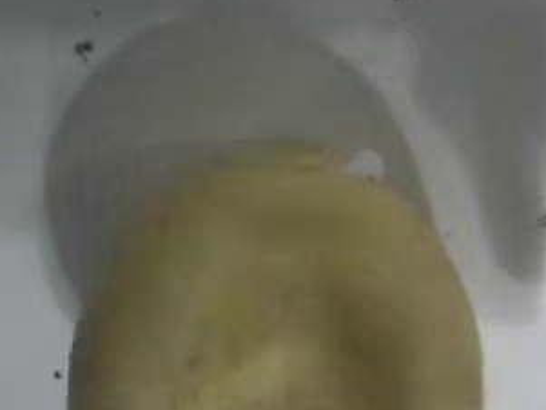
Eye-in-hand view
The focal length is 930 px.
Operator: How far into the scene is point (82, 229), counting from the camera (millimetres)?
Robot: 132mm
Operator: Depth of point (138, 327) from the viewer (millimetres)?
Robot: 108mm
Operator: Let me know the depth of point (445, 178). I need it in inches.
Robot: 5.1in
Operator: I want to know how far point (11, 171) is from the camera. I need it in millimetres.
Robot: 129mm
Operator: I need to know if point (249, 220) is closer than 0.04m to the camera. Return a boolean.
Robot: false
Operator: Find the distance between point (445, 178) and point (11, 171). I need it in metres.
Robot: 0.060m
